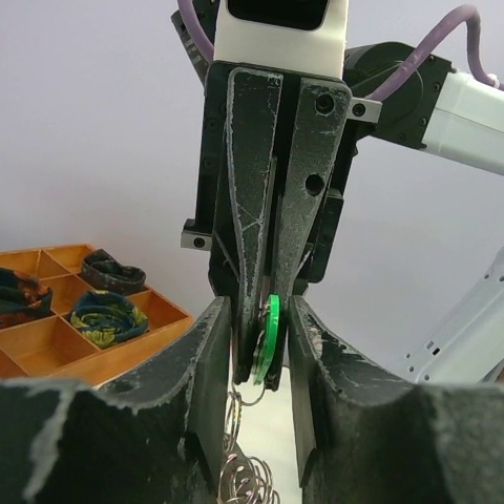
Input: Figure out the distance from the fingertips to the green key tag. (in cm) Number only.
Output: 2.3
